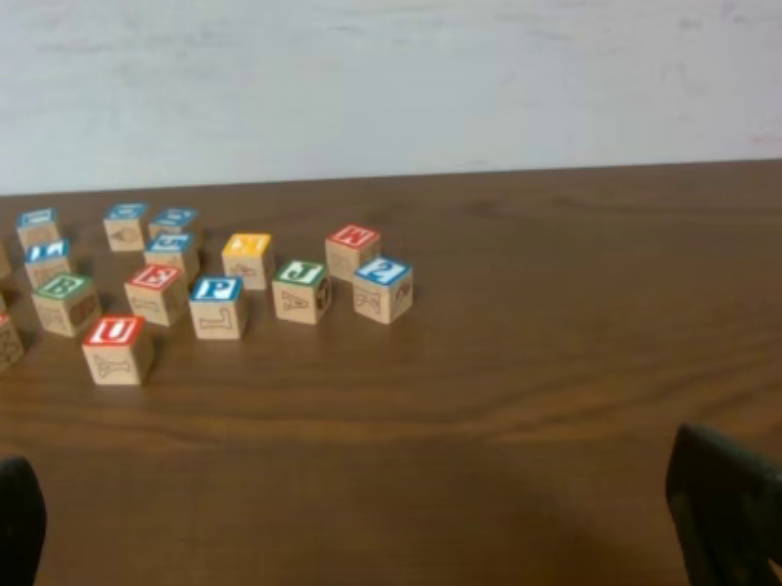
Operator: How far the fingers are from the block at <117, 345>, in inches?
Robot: 11.6
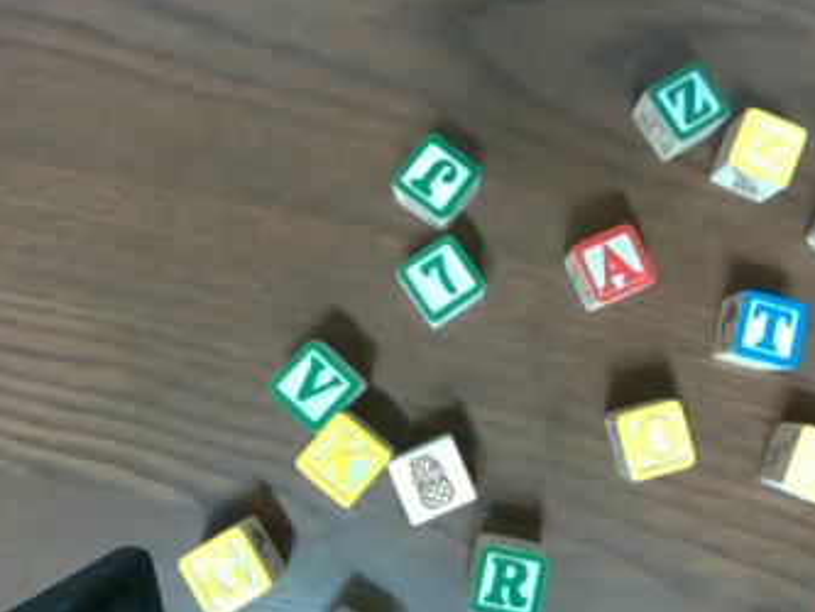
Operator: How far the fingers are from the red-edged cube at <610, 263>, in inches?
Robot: 10.8
